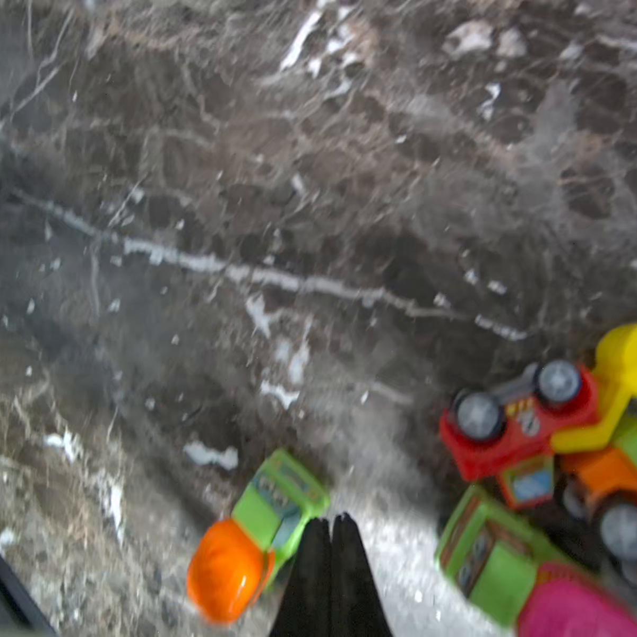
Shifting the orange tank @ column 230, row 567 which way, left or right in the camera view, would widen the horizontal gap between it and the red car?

Left.

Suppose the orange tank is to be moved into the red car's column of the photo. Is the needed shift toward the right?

Yes.

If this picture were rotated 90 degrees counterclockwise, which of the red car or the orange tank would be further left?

The red car.

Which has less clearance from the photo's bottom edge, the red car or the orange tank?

The orange tank.

